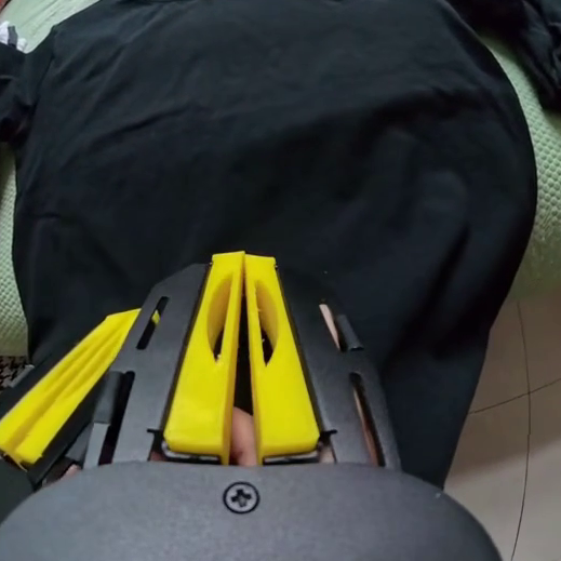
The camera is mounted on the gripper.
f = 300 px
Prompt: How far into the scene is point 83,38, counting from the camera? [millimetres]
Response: Roughly 280mm

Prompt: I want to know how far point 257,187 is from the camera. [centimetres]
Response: Roughly 22.2cm

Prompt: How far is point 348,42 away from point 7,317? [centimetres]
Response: Roughly 48.0cm

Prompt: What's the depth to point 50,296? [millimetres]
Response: Roughly 249mm

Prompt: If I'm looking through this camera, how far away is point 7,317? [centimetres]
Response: Roughly 26.6cm

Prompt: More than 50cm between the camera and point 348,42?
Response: Nope

